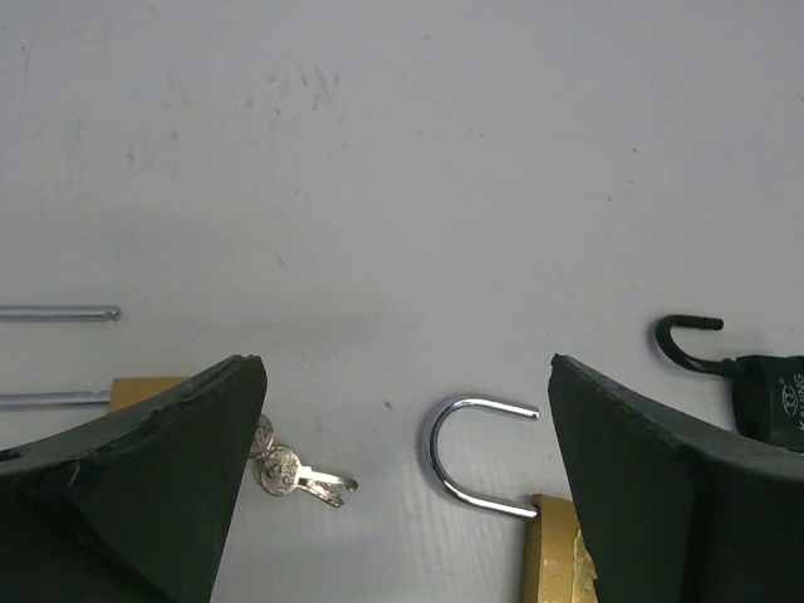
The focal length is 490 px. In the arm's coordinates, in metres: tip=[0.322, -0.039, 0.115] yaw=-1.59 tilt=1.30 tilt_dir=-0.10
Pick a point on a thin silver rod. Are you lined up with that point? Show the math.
Thin silver rod: pixel (9, 313)
Spot straight below the gripper: (352, 423)
Error right in the picture ≈ -0.154 m
Error up in the picture ≈ 0.037 m
Picture right, in the arm's axes = (cos(yaw), sin(yaw)) = (cos(-1.59), sin(-1.59)) = (-0.019, -1.000)
Picture up, in the arm's axes = (-sin(yaw), cos(yaw)) = (1.000, -0.019)
Move = error right × picture right + error up × picture up = -0.154 × (-0.019, -1.000) + 0.037 × (1.000, -0.019) = (0.040, 0.153) m
Target = tip + move = (0.322, -0.039) + (0.040, 0.153) = (0.362, 0.114) m
Length of the move = √(0.040² + 0.153²) = 0.158 m
Lined up (within 0.02 m)? 0.158 ≥ 0.02, so no
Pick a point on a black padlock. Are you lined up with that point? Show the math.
Black padlock: pixel (766, 382)
Spot straight below the gripper: (352, 423)
Error right in the picture ≈ 0.232 m
Error up in the picture ≈ 0.029 m
Picture right, in the arm's axes = (cos(yaw), sin(yaw)) = (cos(-1.59), sin(-1.59)) = (-0.019, -1.000)
Picture up, in the arm's axes = (-sin(yaw), cos(yaw)) = (1.000, -0.019)
Move = error right × picture right + error up × picture up = 0.232 × (-0.019, -1.000) + 0.029 × (1.000, -0.019) = (0.025, -0.233) m
Target = tip + move = (0.322, -0.039) + (0.025, -0.233) = (0.347, -0.272) m
Length of the move = √(0.025² + (-0.233)²) = 0.234 m
Lined up (within 0.02 m)? 0.234 ≥ 0.02, so no
